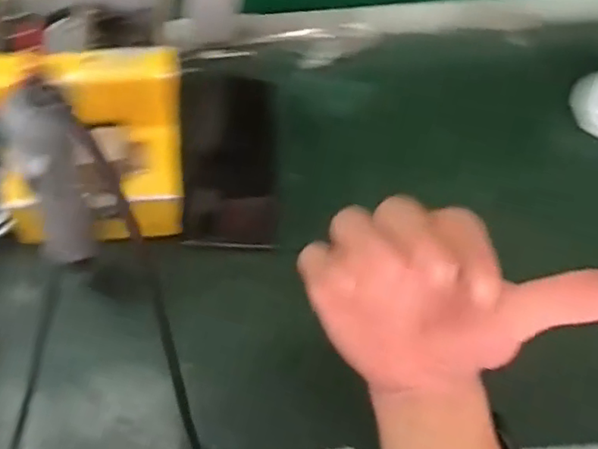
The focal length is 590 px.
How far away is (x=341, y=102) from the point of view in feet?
1.818

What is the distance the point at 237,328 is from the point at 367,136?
0.218m

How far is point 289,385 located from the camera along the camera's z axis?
0.470 meters

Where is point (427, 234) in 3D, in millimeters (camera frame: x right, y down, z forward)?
(51, 3, 273)

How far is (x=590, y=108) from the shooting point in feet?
1.839

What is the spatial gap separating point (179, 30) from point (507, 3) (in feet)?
1.101

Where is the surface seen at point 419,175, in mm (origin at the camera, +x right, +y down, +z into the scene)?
(100, -47, 567)

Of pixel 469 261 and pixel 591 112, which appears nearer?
pixel 469 261

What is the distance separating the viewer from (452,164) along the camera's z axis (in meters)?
0.564

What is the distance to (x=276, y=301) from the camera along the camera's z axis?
46.9cm

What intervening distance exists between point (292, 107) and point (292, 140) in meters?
0.031

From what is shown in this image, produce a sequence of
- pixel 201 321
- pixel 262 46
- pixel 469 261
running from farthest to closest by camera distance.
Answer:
pixel 262 46, pixel 201 321, pixel 469 261

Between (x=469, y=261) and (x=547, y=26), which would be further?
(x=547, y=26)

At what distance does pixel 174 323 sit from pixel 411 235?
0.746ft

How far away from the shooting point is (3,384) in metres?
0.400

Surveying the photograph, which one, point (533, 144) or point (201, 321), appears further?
point (533, 144)

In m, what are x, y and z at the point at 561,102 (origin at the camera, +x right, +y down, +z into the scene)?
(0.217, -0.109, 0.569)

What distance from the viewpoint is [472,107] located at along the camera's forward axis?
1.816 ft

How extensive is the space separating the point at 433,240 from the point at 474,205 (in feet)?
1.036

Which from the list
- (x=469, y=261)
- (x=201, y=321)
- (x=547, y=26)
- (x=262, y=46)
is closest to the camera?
(x=469, y=261)

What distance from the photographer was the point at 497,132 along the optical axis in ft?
1.832

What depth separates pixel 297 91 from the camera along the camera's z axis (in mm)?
553

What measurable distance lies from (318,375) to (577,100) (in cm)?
32.3
